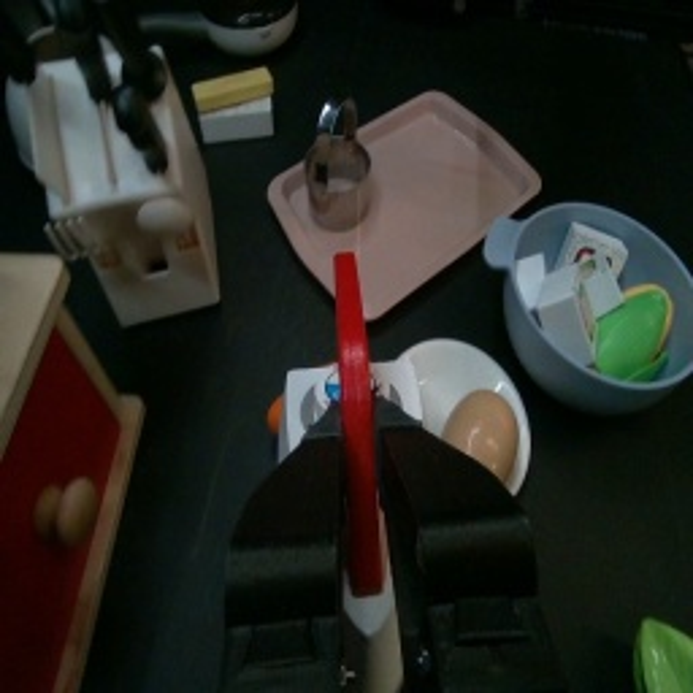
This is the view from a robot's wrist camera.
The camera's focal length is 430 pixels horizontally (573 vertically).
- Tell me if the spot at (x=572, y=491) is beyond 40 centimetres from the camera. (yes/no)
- no
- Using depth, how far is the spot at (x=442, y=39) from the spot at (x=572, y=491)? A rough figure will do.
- 44 centimetres
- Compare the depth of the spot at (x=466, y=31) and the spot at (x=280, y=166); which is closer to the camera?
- the spot at (x=280, y=166)
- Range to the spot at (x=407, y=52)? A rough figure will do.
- 51 centimetres
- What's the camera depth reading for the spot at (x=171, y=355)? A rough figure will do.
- 30 centimetres
